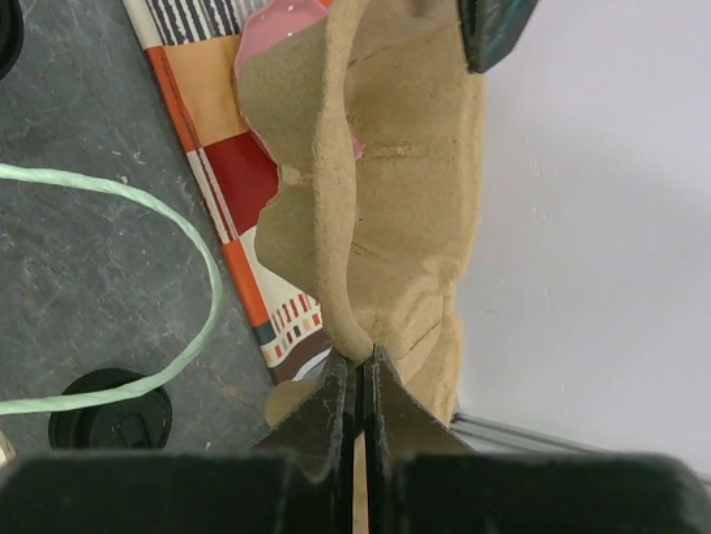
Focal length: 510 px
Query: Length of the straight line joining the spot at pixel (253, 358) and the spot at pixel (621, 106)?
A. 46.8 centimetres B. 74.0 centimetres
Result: A
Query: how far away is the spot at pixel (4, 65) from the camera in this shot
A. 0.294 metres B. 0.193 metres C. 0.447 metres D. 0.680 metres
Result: A
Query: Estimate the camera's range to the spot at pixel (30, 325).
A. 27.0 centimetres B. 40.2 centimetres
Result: B
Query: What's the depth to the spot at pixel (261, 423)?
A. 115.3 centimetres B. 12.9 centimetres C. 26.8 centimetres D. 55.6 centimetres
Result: D
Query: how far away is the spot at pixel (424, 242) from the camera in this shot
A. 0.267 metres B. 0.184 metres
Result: B
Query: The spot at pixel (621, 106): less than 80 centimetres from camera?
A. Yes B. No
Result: A
